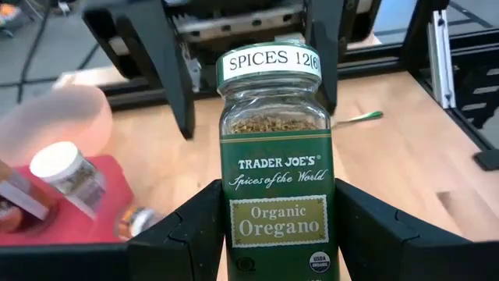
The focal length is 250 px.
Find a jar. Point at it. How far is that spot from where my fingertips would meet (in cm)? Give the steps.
Where the fingertips would meet: pixel (274, 187), depth ≈ 11.0 cm
Jar: pixel (276, 147), depth ≈ 8.5 cm
Forward = object depth - fingertip depth = 8.5 - 11.0 = -2.5 cm
Right of the fingertips ≈ -0.2 cm
Down from the fingertips ≈ -1.7 cm
Total distance = √(forward² + right² + down²) = √((-2.5)² + (-0.2)² + (-1.7)²) = 3.0 cm
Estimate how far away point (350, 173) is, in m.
0.334
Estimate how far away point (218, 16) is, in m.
0.160
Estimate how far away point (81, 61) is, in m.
2.468
